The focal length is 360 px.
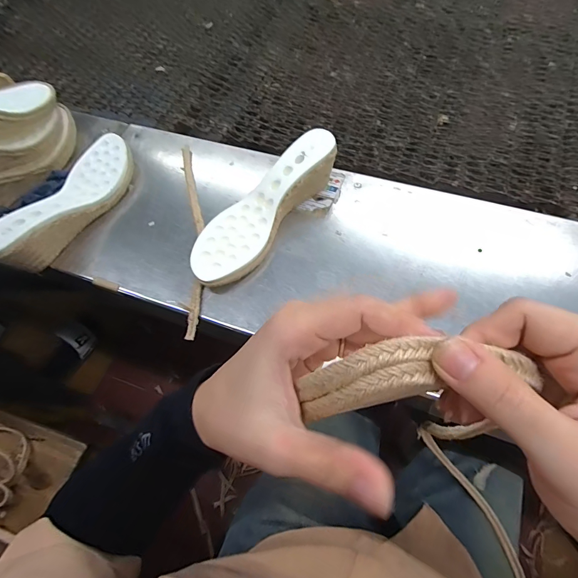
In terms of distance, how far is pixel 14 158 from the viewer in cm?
50.4

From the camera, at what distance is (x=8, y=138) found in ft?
1.605

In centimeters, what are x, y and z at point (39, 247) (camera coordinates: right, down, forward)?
(-30.0, -5.1, 45.1)

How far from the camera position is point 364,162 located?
1.719 ft

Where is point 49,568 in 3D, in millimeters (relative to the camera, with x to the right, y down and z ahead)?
(-148, 174, 232)

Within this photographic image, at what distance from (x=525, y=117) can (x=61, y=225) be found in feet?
2.227

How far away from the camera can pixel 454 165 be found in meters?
0.503

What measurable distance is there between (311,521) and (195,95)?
2.223 feet

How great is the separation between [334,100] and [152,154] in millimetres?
311

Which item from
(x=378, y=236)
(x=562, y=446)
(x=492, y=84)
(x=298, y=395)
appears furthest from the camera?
(x=492, y=84)

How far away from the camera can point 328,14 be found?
719 millimetres

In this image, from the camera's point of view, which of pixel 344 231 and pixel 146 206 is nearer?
pixel 344 231

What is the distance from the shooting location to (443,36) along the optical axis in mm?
650

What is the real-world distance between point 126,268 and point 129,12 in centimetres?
69.3

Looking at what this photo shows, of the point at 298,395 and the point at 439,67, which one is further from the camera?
the point at 439,67

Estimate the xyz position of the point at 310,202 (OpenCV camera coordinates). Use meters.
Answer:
(0.031, -0.114, 0.470)

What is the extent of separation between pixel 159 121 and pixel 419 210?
0.454 m

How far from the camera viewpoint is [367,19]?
702 mm

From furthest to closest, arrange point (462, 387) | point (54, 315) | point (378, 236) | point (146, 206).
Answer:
point (54, 315) > point (146, 206) > point (378, 236) > point (462, 387)

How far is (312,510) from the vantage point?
43.2 centimetres

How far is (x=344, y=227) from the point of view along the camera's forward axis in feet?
1.469

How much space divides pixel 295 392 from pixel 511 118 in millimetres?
592

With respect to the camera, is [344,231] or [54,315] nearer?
[344,231]
